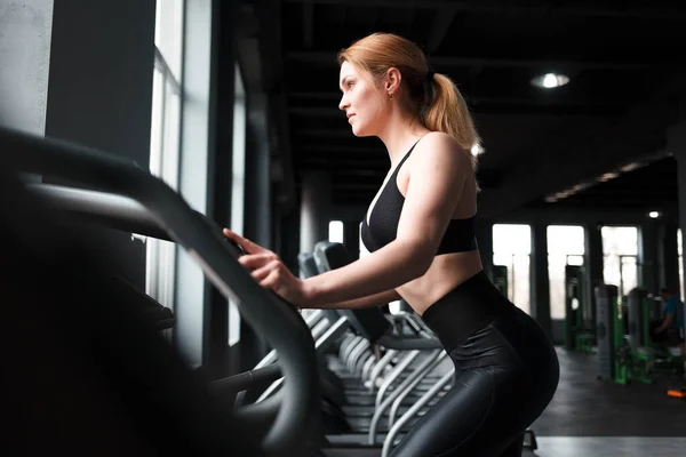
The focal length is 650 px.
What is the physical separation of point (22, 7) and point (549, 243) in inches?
618

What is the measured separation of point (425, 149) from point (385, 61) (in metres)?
0.27

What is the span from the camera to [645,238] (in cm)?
1597

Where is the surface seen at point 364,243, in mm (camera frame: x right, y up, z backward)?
(47, -34, -1439)

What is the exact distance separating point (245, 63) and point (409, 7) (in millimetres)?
1540

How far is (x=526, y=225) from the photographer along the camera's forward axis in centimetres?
1584

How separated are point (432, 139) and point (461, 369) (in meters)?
0.47

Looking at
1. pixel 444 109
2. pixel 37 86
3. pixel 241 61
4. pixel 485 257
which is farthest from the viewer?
pixel 485 257

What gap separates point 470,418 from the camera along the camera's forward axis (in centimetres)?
122

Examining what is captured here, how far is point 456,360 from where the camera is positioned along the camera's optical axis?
131 cm

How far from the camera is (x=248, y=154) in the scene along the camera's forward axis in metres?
7.14

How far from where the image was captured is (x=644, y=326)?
28.1 ft

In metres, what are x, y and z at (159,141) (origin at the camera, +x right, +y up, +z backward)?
(-1.01, 0.48, -3.54)

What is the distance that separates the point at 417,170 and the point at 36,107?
2.38ft

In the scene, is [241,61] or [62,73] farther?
[241,61]

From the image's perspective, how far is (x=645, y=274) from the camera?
15.2 m

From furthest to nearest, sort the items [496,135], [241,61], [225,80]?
1. [496,135]
2. [241,61]
3. [225,80]

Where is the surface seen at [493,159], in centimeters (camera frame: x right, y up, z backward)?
(276, 127, -1186)

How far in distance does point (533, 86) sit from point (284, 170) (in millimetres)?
4368

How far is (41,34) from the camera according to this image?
1253 mm

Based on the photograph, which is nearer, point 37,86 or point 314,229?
point 37,86

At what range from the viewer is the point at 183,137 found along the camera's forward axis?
3740mm
